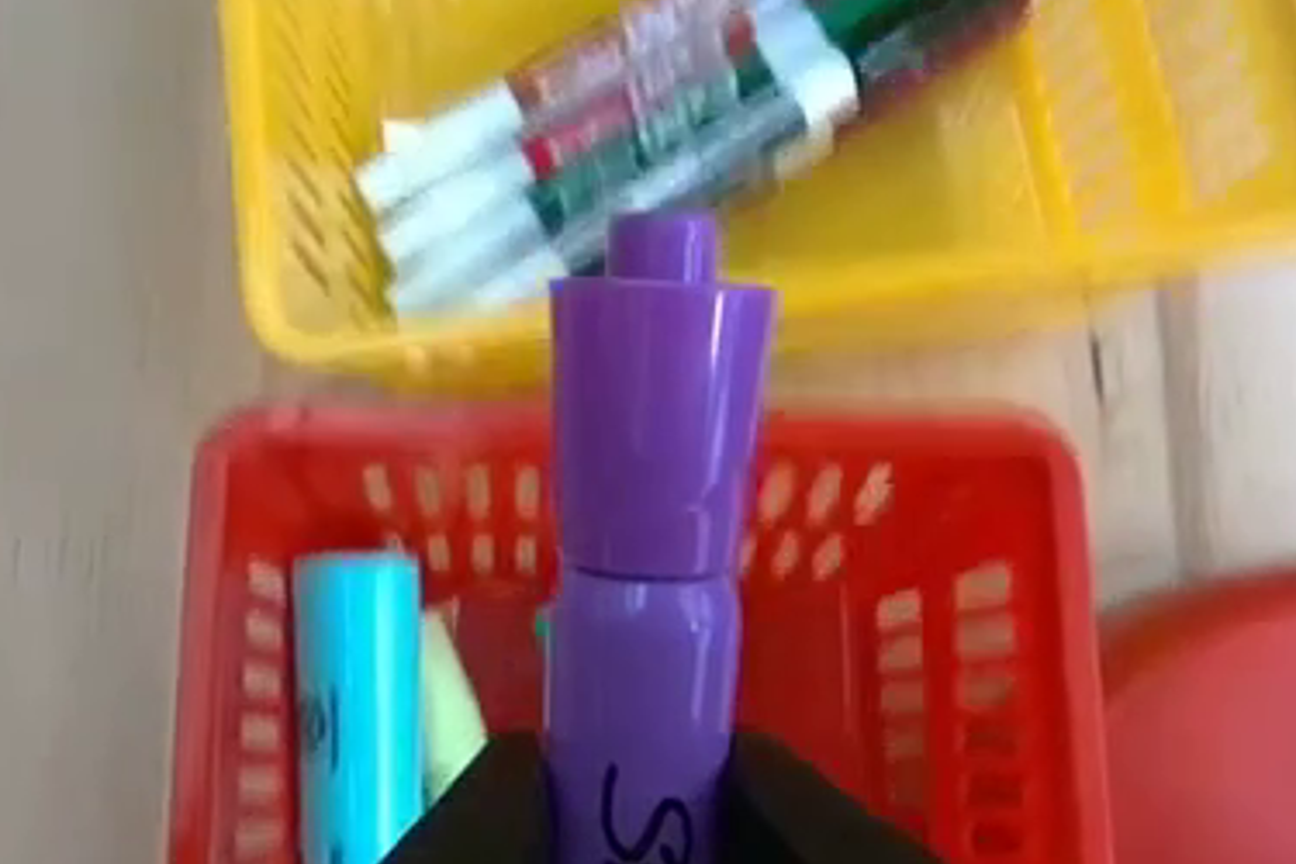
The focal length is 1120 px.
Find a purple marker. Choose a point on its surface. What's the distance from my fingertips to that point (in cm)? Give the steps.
Where the fingertips would meet: pixel (640, 767), depth ~ 10.9 cm
Purple marker: pixel (637, 616), depth ~ 9.0 cm
Ahead = object depth - fingertip depth = 9.0 - 10.9 = -1.9 cm
Right of the fingertips ~ -0.2 cm
Down from the fingertips ~ -1.5 cm
Straight-line distance = sqrt(ahead**2 + right**2 + down**2) = sqrt((-1.9)**2 + (-0.2)**2 + (-1.5)**2) = 2.4 cm
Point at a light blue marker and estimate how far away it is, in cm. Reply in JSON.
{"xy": [361, 737], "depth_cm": 15.7}
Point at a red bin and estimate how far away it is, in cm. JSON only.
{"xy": [993, 706], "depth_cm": 15.3}
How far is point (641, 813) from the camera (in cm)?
9.2
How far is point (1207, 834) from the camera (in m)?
0.165
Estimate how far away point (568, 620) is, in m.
0.092
